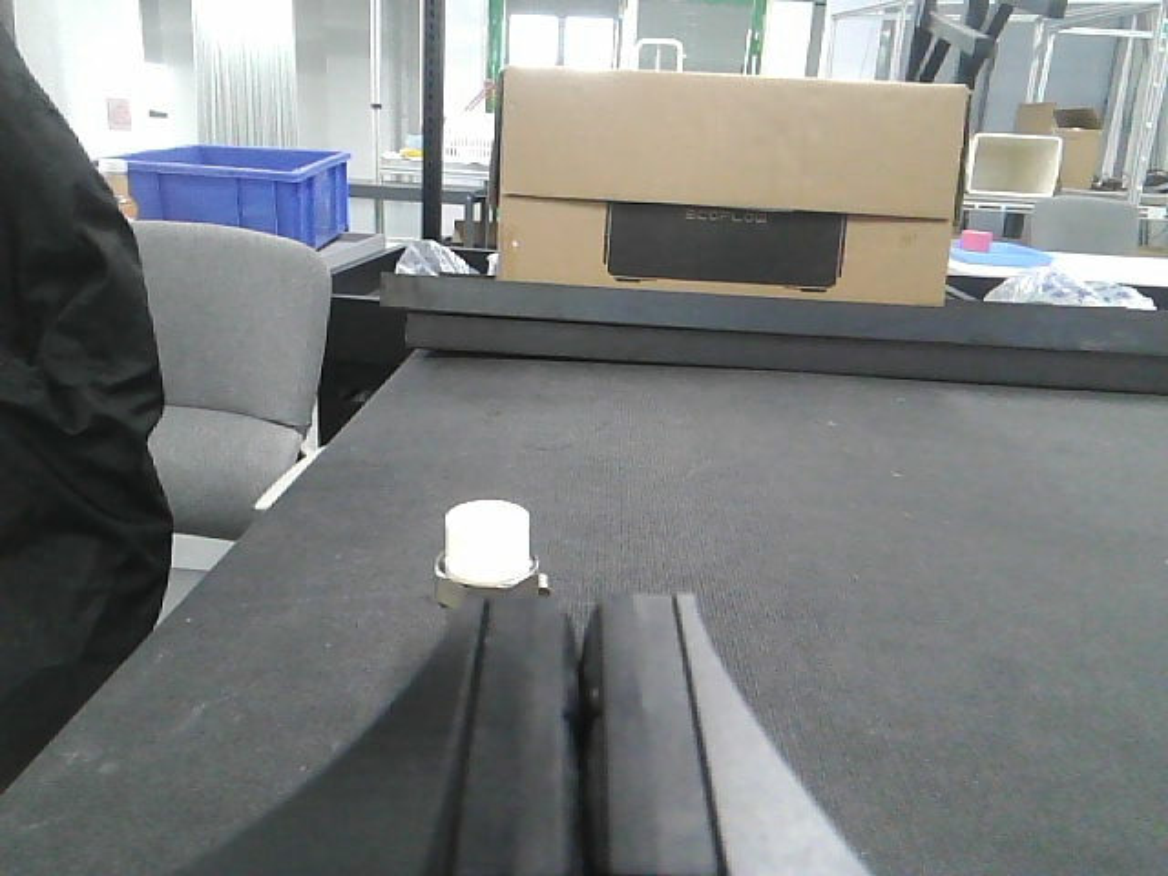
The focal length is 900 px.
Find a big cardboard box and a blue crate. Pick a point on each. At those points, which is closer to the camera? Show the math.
Big cardboard box: pixel (654, 181), depth: about 86.5 cm
Blue crate: pixel (289, 192), depth: about 130.5 cm
Compare the depths: 86.5 < 130.5
Closer to the camera: big cardboard box
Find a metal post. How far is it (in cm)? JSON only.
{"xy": [440, 62], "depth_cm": 182.4}
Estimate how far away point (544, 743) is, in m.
0.079
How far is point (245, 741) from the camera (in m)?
0.350
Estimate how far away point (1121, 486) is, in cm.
64.3
